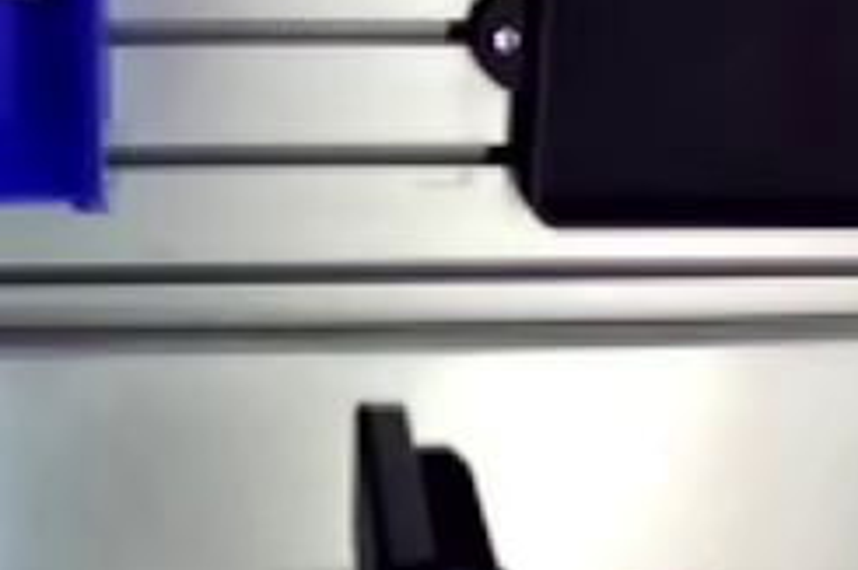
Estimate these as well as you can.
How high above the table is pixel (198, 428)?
Approximately 0 mm
